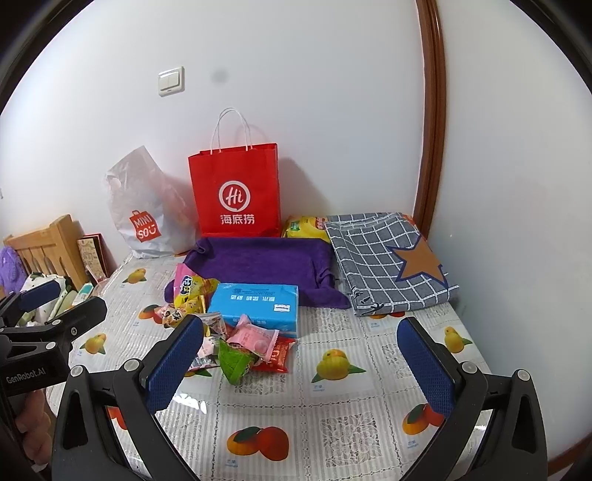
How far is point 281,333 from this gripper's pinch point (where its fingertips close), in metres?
0.260

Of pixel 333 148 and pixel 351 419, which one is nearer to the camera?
pixel 351 419

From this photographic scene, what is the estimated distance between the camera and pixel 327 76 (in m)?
0.497

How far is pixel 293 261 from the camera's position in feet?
1.867

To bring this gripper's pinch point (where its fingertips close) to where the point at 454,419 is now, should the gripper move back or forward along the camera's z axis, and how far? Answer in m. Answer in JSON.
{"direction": "back", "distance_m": 0.089}

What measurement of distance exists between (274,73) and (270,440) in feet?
2.594

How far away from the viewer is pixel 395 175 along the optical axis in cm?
65.9

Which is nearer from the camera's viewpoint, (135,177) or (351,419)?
(351,419)

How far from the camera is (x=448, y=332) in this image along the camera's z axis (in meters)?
0.363

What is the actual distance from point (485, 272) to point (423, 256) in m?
0.180

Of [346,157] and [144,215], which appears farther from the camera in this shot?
[346,157]

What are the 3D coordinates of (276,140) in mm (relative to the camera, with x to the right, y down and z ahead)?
(-69, -318, 594)

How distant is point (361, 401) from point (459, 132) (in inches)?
26.86

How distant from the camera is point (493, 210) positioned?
1.287 ft

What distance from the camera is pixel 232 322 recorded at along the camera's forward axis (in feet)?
1.160

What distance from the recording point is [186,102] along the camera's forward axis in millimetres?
504

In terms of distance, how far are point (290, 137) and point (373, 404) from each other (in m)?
0.652

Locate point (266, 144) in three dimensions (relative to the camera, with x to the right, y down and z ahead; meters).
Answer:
(-0.095, -0.295, 0.574)

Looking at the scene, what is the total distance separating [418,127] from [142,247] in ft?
3.026

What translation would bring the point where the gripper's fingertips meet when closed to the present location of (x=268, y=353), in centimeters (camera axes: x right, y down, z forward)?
(-5.1, 12.0, 19.8)

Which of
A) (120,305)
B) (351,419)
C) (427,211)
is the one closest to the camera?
(351,419)

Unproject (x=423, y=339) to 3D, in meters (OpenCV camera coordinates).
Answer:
(0.053, 0.037, 0.082)

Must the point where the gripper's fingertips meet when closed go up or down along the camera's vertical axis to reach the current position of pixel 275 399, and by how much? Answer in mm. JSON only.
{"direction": "down", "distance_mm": 175}

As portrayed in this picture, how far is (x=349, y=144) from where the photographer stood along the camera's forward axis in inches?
23.89

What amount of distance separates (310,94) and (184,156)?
1.362 ft

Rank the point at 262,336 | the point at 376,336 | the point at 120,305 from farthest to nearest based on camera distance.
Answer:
1. the point at 120,305
2. the point at 376,336
3. the point at 262,336

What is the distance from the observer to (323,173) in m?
0.651
